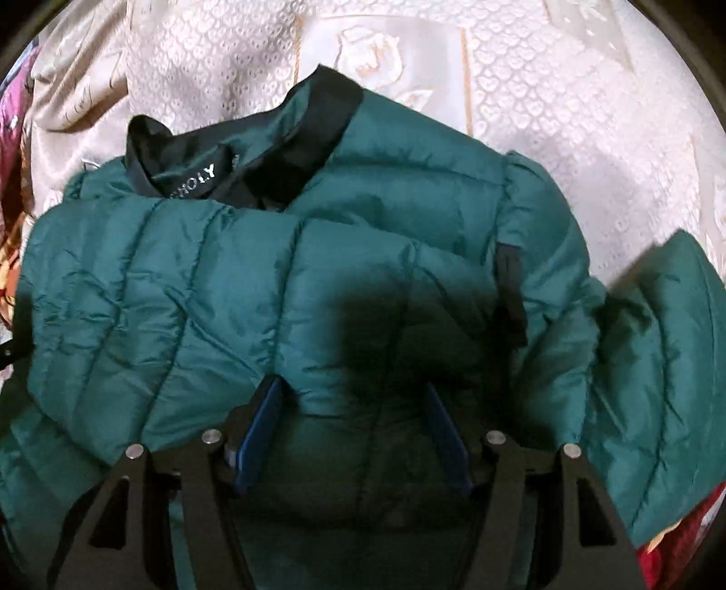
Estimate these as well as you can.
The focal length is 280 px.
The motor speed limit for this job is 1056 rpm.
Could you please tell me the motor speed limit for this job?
1056 rpm
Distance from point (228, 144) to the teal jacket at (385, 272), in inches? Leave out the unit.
4.9
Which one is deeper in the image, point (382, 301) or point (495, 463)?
point (382, 301)
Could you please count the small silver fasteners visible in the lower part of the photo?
There are four small silver fasteners.
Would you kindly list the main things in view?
Teal padded jacket, cream patterned fabric, black gripper fingers
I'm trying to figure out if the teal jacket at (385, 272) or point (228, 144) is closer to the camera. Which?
teal jacket at (385, 272)
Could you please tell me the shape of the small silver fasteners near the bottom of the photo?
Round
